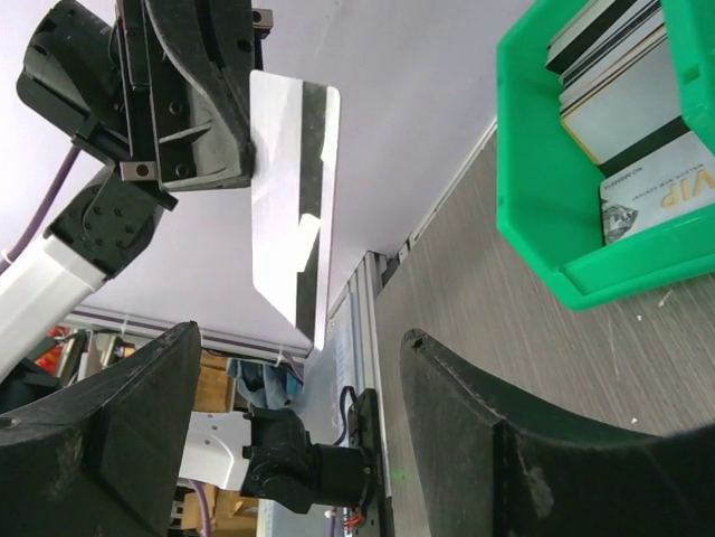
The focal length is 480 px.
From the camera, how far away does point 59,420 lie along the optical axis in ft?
0.228

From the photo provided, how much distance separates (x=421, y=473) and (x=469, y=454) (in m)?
0.039

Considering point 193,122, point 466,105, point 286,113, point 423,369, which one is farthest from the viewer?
point 466,105

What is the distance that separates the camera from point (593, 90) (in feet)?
0.965

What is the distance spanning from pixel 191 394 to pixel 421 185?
0.530 m

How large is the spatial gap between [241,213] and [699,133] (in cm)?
54.1

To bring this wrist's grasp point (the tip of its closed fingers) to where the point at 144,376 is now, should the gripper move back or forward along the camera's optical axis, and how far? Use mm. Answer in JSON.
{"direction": "back", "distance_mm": 53}

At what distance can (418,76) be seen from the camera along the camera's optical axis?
20.41 inches

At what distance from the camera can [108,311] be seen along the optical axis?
78.1 cm

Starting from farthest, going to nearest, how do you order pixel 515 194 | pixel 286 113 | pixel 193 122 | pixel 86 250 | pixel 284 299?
pixel 86 250 → pixel 515 194 → pixel 193 122 → pixel 284 299 → pixel 286 113

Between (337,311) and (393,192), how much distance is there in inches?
9.47

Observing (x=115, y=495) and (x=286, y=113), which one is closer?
(x=115, y=495)

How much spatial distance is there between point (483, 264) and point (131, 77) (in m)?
0.324

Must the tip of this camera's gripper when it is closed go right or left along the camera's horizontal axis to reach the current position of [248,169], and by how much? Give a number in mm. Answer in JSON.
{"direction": "left", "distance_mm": 22}

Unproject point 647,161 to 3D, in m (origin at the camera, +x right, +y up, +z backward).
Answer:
(0.159, 0.059, -0.283)

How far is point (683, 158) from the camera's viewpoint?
263 mm

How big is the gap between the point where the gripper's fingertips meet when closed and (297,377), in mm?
755

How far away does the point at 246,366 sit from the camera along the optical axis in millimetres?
983

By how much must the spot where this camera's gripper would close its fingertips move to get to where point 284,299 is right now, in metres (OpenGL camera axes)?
(-0.009, 0.009, -0.028)

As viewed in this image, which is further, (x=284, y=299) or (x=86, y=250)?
(x=86, y=250)

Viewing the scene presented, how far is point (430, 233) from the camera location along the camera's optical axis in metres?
0.554

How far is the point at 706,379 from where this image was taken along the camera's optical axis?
0.803ft

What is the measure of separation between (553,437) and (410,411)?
0.073m

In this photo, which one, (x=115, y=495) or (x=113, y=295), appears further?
(x=113, y=295)

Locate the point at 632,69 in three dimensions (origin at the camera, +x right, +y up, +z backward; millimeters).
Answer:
(146, 106, -272)

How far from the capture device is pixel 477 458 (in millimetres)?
84

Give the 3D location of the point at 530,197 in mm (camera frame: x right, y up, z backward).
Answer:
(101, 42, -295)
